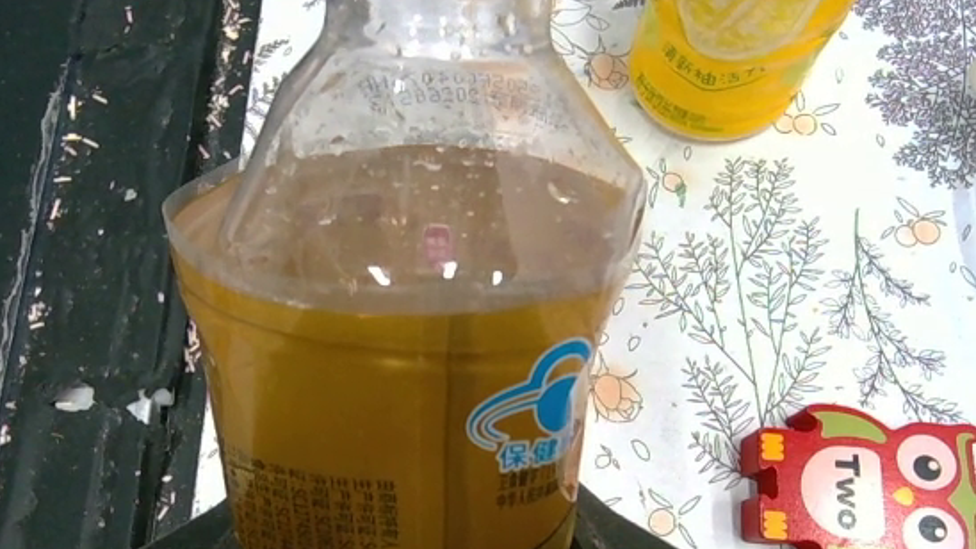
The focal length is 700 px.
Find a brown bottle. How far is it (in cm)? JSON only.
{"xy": [389, 391], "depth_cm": 7.0}
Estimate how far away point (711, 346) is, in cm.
25.4
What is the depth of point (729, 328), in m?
0.256
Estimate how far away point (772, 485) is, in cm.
22.5
